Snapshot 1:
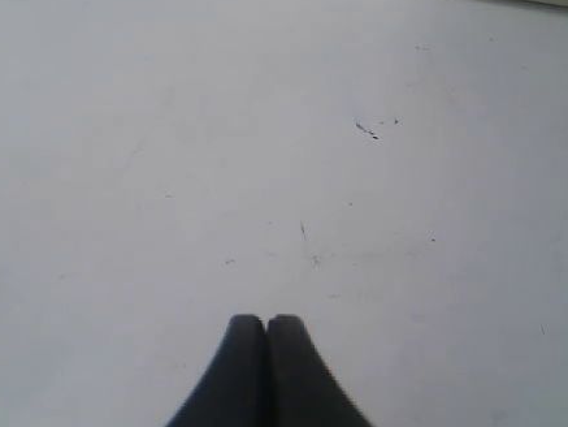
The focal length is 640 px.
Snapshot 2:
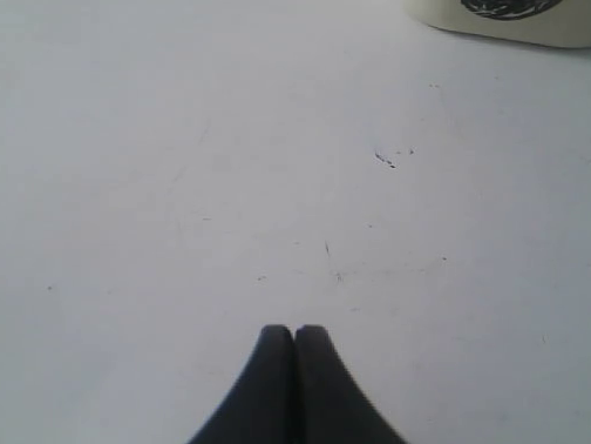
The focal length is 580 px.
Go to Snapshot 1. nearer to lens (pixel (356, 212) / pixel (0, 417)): pixel (0, 417)
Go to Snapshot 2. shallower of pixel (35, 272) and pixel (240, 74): pixel (35, 272)
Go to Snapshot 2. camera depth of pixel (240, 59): 14.8 in
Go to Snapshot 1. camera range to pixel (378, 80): 13.4 in
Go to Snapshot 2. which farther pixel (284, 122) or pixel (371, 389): pixel (284, 122)
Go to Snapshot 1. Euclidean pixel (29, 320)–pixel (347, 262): 4.9 in
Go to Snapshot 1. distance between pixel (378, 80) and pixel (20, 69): 7.5 in
